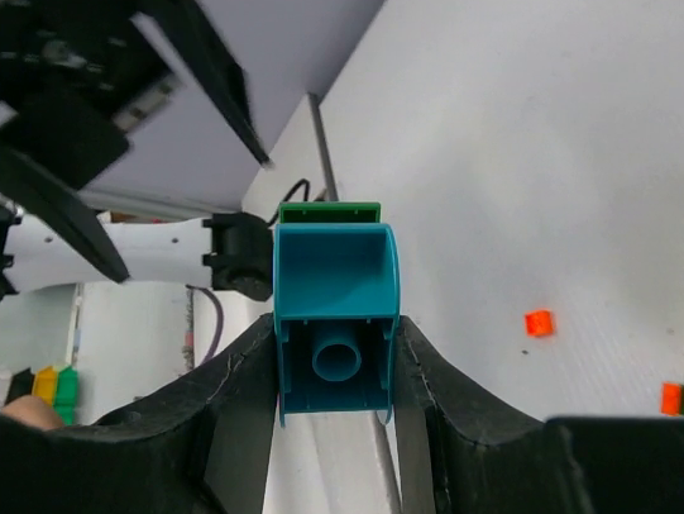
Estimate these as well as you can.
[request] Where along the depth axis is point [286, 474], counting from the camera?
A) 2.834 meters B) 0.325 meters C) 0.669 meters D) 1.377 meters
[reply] C
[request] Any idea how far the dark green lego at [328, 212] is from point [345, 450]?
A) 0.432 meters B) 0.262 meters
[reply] A
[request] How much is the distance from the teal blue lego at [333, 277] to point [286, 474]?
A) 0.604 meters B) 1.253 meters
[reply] A
